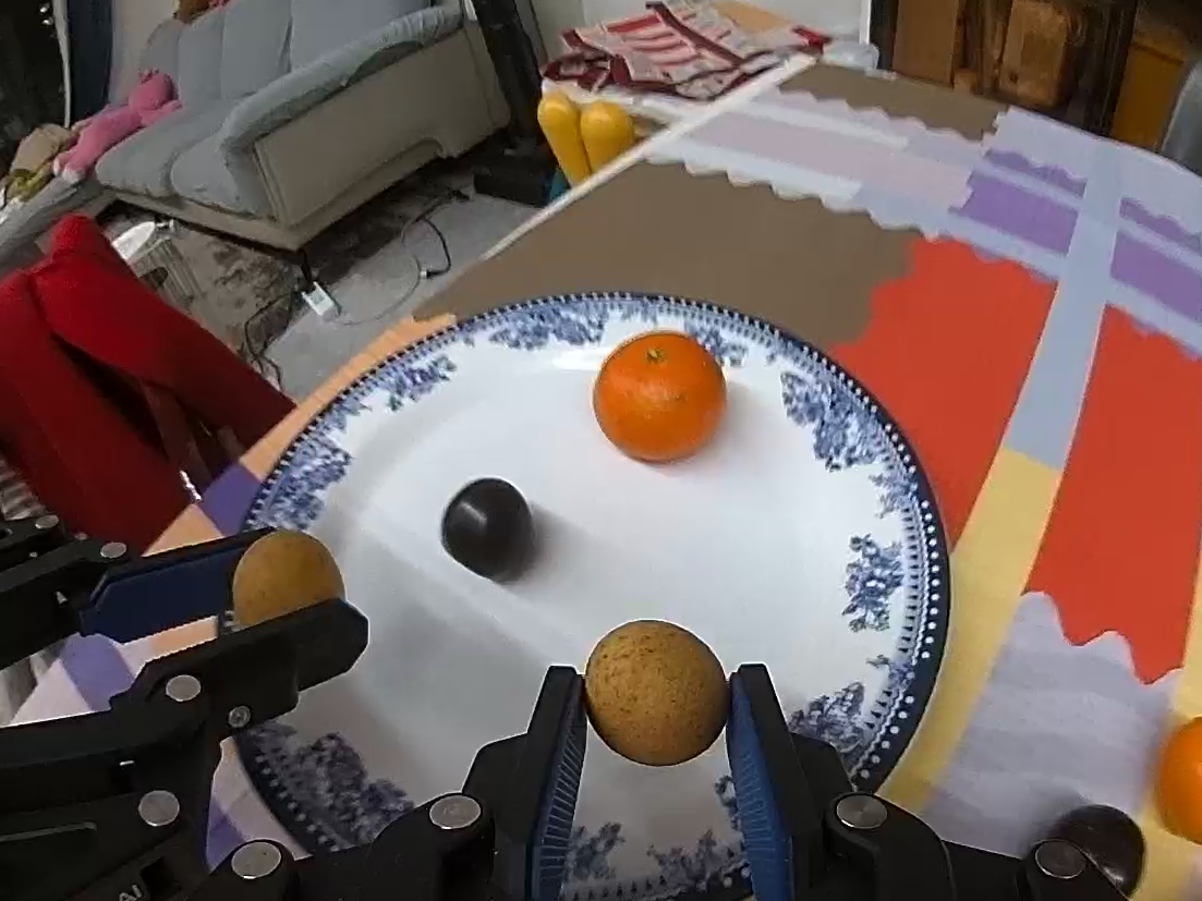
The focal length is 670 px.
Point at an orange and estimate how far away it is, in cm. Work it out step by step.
Pixel: (659, 387)
Edges: (593, 397), (725, 397)
Size in pixels = 725 − 593 = 132 px
True size ≈ 4.0 cm
Depth = focal length × true size ÷ size in pixels = 670 × 4.0 ÷ 132 = 20.3 cm
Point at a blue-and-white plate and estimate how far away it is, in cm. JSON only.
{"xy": [793, 544], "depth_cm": 19.1}
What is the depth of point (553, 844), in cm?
8.2
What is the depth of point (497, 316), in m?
0.253
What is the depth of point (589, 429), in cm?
22.4
